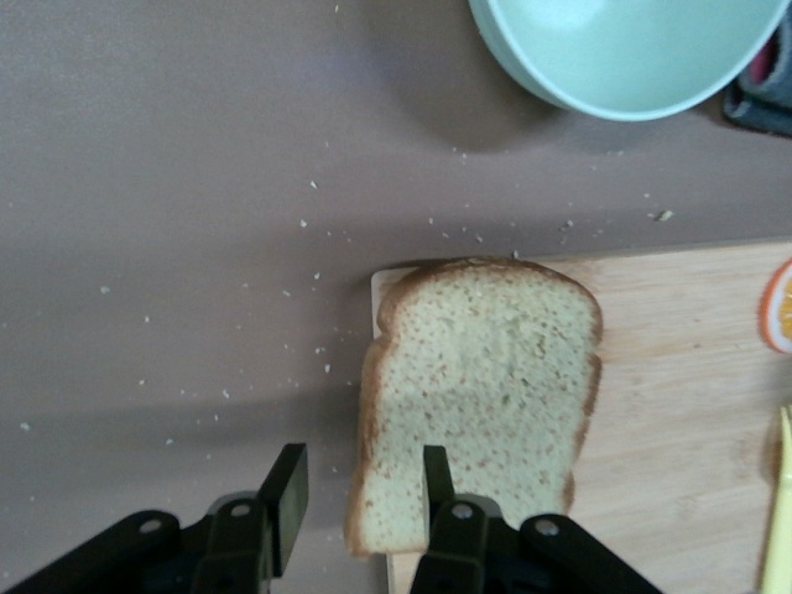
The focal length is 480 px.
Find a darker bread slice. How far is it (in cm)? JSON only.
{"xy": [483, 364], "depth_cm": 20.6}
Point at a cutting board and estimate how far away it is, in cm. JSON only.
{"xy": [675, 469], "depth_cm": 27.0}
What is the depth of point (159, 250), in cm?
19.6
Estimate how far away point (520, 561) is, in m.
0.105
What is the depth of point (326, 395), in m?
0.229
